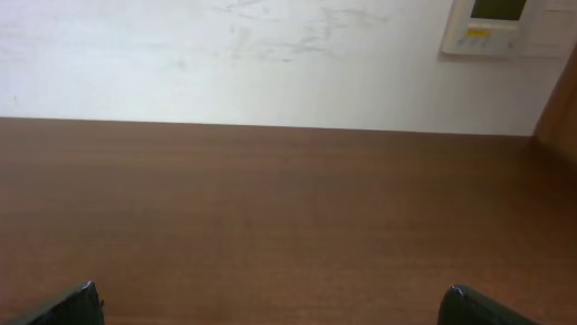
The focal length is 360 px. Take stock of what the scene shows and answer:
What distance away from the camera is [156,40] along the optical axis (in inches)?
21.37

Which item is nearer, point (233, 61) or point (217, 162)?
point (217, 162)

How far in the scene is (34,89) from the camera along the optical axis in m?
0.552

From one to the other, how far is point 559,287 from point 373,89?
375 mm

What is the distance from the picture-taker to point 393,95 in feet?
2.047

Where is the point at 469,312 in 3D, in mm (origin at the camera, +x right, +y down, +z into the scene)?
(41, 34, 83)

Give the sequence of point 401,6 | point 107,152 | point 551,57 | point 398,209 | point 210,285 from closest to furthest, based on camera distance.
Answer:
1. point 210,285
2. point 398,209
3. point 107,152
4. point 401,6
5. point 551,57

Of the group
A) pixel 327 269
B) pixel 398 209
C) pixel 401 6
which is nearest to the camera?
pixel 327 269

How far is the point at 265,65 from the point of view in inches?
22.79

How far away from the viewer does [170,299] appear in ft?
0.967

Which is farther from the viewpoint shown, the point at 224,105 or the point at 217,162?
the point at 224,105

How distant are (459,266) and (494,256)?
0.050 m

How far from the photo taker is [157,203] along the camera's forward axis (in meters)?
0.408

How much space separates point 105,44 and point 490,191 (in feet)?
1.945

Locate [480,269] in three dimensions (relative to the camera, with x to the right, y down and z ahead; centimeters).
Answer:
(18.9, 10.6, 36.5)

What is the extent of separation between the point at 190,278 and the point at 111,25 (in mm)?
410

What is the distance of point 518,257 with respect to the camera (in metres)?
0.386

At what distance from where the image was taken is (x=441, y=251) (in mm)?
383

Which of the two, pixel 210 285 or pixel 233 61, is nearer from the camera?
pixel 210 285

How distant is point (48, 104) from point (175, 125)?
20.6 cm

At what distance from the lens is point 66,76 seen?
1.802ft

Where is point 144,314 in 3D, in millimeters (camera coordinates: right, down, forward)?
(-115, 121, 279)

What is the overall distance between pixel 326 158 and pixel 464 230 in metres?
0.208
